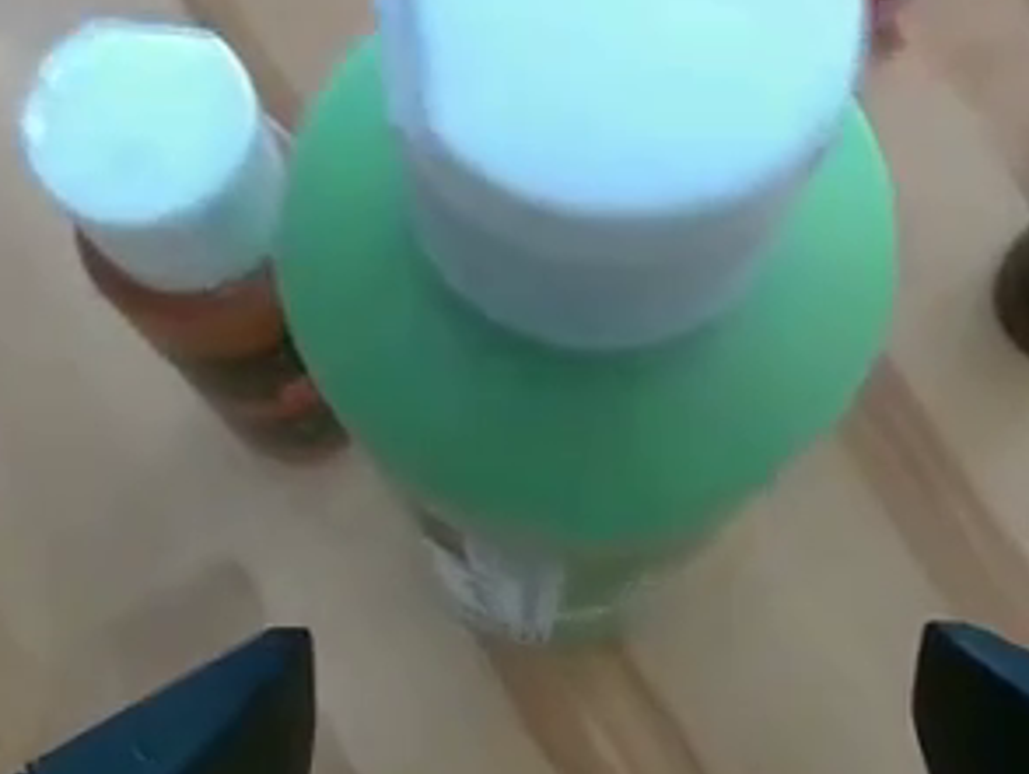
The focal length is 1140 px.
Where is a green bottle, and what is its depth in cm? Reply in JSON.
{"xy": [586, 236], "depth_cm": 6.2}
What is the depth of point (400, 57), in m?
0.06
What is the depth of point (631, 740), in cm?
21.3
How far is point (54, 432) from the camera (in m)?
0.22
